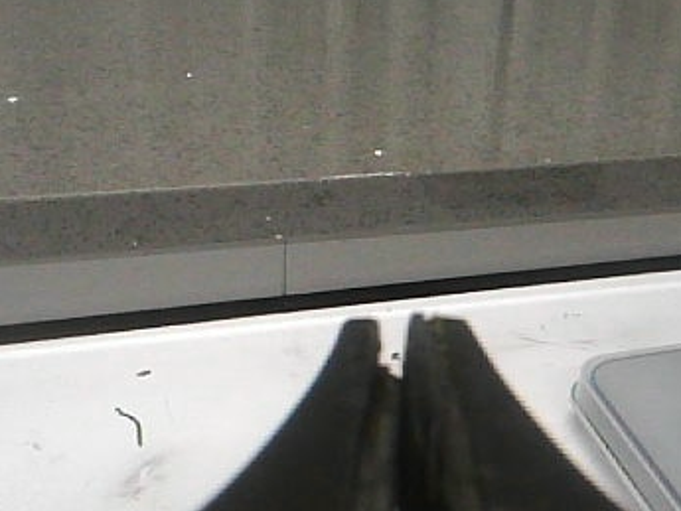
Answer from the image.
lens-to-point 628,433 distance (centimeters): 48.1
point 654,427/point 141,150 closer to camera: point 654,427
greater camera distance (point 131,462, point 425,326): point 131,462
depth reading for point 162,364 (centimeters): 59.1
